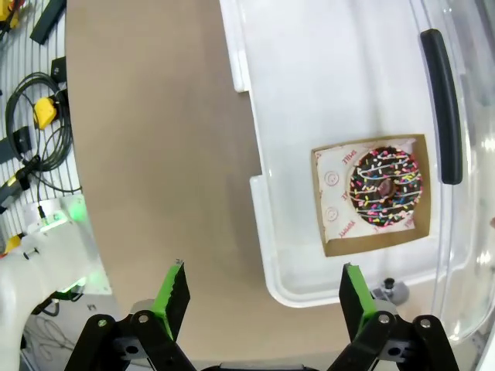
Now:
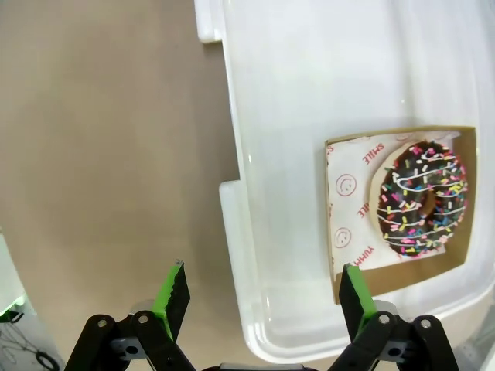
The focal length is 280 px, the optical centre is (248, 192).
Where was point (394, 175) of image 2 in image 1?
[358, 169]
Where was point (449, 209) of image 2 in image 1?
[405, 192]
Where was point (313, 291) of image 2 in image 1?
[314, 253]
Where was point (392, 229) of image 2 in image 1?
[359, 204]
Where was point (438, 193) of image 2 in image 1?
[394, 181]
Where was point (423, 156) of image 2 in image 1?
[379, 156]
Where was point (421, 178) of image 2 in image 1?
[377, 170]
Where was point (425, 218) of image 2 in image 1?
[385, 198]
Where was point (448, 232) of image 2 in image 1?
[407, 209]
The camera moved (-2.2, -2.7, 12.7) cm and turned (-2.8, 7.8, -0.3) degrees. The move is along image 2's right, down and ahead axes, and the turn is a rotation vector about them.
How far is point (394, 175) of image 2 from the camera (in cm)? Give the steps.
Same point in image 1: (358, 169)
Lens distortion: too large to triangulate
Estimated depth ~ 18.0 cm
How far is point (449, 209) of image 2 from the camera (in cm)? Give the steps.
Same point in image 1: (405, 192)
Lens distortion: too large to triangulate
Estimated depth ~ 18.6 cm
